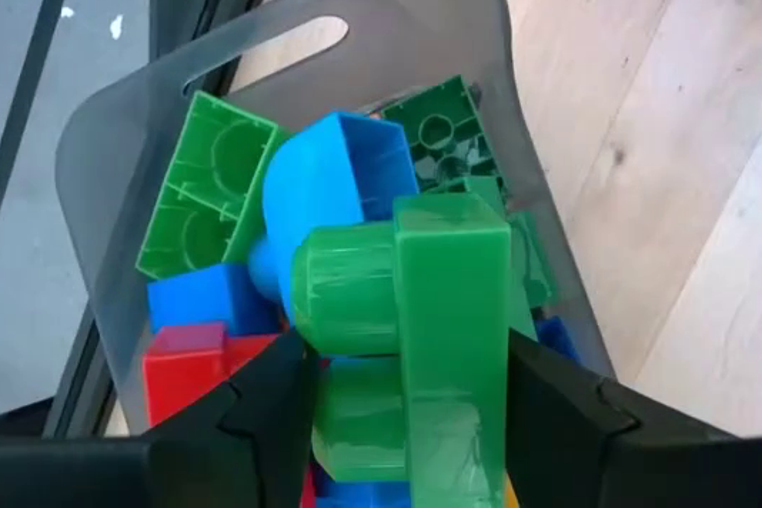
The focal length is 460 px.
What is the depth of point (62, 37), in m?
1.306
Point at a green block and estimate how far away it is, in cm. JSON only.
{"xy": [405, 323], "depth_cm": 8.0}
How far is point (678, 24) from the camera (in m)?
0.169
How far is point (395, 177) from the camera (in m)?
0.132
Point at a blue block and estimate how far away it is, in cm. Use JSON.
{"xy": [347, 164], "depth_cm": 11.8}
